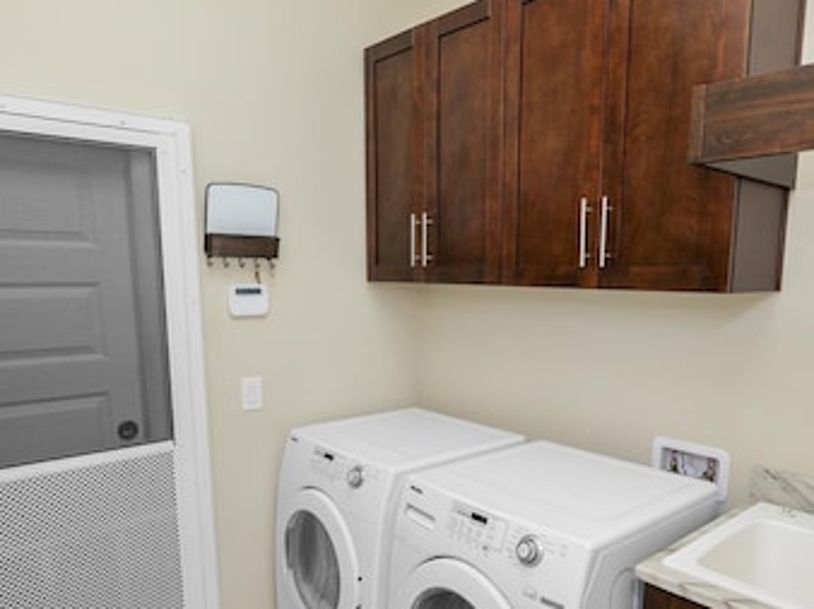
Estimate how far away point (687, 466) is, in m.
2.016
